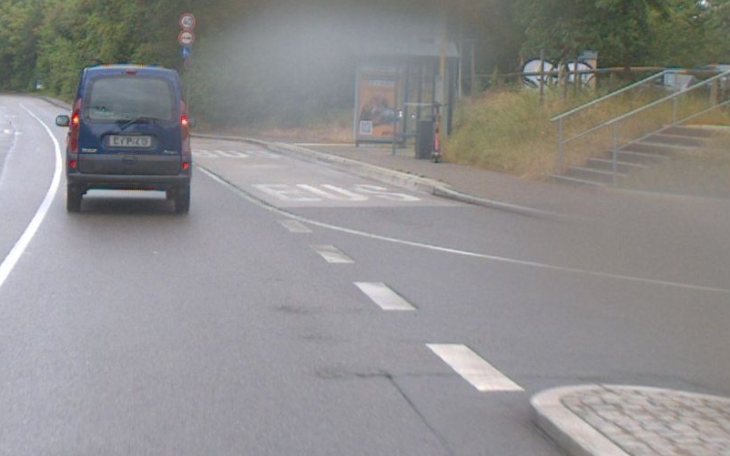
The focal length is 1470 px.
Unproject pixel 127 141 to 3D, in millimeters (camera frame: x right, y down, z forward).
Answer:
(-2893, -995, 17787)

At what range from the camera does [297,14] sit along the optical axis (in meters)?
59.1

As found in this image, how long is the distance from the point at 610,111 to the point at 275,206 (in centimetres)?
975

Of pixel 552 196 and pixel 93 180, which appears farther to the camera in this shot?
pixel 552 196

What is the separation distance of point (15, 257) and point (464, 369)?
6187mm

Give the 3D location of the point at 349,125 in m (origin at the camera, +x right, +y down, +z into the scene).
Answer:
(-0.47, -3.04, 45.79)

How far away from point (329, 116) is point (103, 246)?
3664 centimetres

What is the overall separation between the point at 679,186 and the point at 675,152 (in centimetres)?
207

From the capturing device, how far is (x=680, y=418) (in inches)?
268

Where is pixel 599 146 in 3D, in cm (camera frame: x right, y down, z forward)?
(408, -136, 2631)

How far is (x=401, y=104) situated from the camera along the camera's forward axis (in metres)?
40.2

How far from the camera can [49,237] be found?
15198mm

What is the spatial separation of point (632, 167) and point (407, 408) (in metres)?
16.6

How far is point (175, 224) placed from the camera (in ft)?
56.5

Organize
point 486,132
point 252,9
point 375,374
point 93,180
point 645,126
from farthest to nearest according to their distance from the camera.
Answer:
point 252,9
point 486,132
point 645,126
point 93,180
point 375,374

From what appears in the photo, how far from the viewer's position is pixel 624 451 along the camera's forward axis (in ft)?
20.3

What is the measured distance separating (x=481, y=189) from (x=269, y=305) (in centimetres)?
1227

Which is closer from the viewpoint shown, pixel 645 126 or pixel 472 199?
pixel 472 199

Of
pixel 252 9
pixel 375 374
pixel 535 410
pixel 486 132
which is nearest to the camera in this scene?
pixel 535 410

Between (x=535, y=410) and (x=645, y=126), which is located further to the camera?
(x=645, y=126)

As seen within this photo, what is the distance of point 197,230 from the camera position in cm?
1614

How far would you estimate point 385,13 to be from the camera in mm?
50790

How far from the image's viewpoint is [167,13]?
62.0 m
